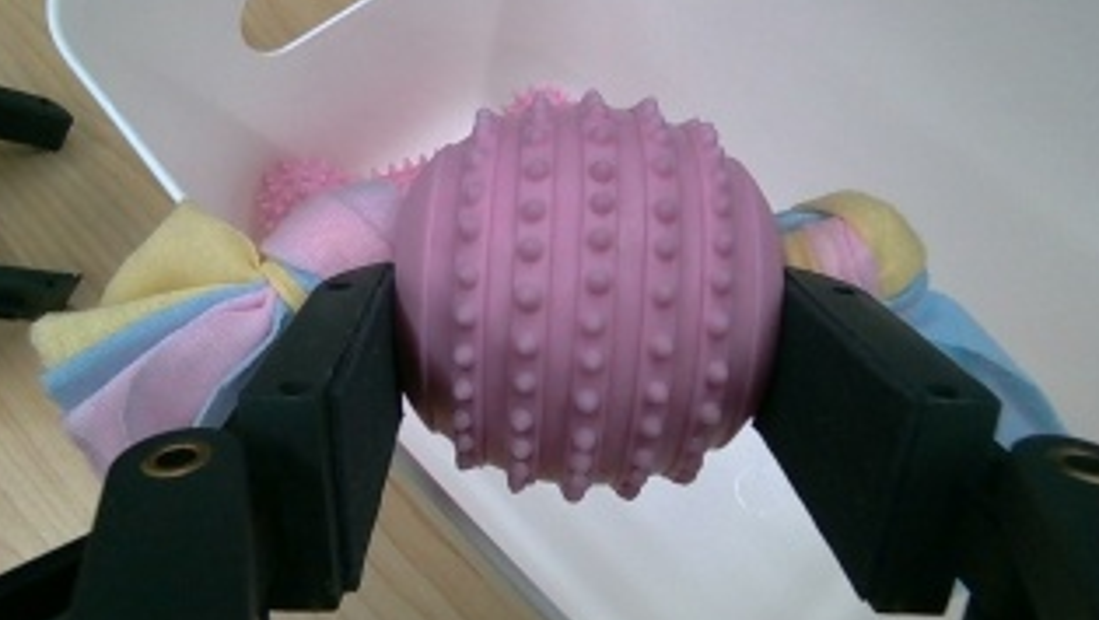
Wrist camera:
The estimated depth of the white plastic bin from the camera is 8.3 inches.
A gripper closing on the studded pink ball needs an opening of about 1.9 inches.
